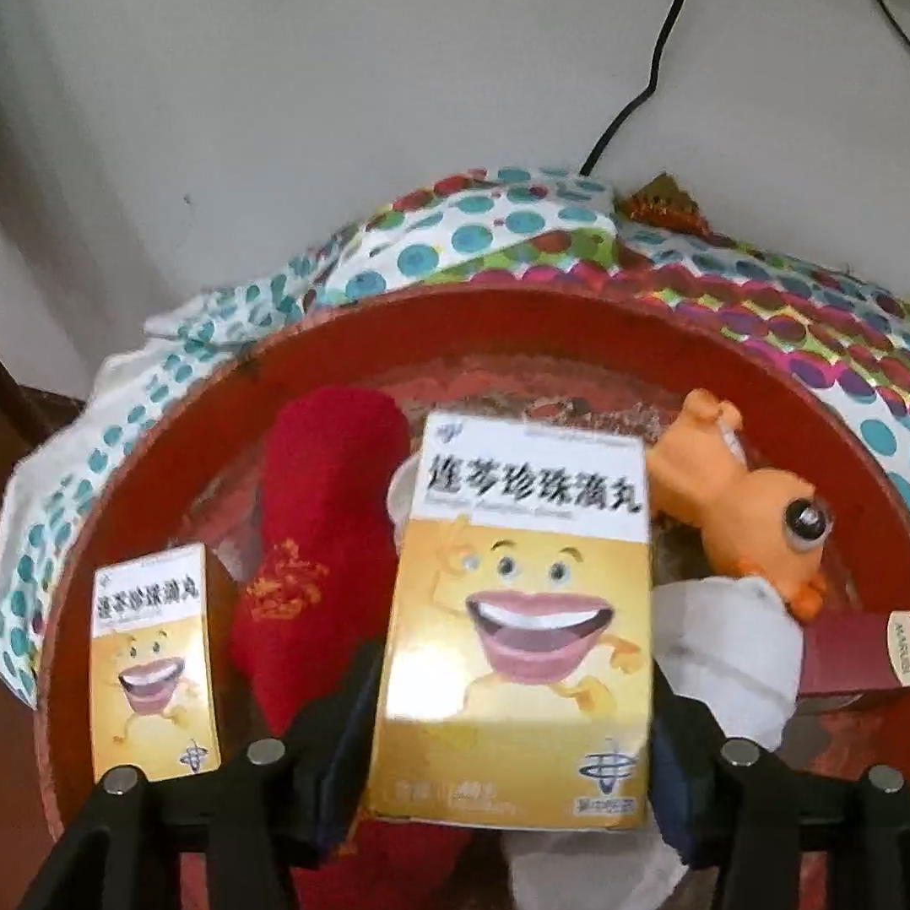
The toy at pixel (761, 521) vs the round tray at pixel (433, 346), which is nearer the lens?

toy

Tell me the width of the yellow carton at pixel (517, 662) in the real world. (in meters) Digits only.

0.046

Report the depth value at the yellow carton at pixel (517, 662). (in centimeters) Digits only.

8.6

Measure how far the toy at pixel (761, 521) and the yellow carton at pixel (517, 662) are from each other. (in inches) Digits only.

3.8

